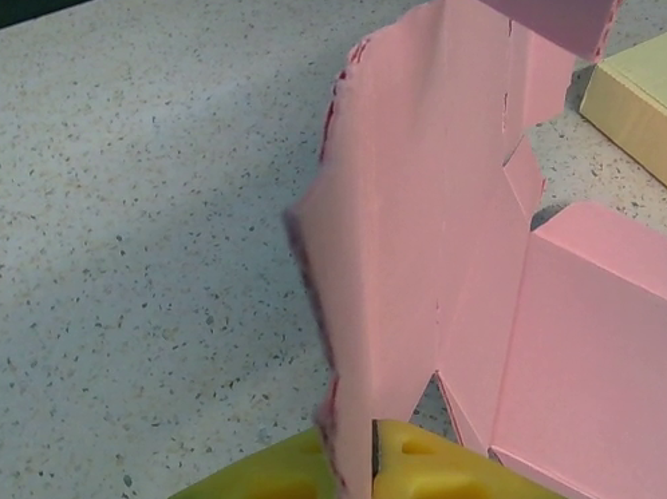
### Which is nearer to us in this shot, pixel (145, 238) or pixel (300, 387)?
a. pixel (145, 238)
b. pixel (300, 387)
b

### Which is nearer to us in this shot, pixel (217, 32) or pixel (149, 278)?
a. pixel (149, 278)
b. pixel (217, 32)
a

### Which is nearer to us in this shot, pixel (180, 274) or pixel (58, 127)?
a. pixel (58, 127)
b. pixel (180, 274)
b

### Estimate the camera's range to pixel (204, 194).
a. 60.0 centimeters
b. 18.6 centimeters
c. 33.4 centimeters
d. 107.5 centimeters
c

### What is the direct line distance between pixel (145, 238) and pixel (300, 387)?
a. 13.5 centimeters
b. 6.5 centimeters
a

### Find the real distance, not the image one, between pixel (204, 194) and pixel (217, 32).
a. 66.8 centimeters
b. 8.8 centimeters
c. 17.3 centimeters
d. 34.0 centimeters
c

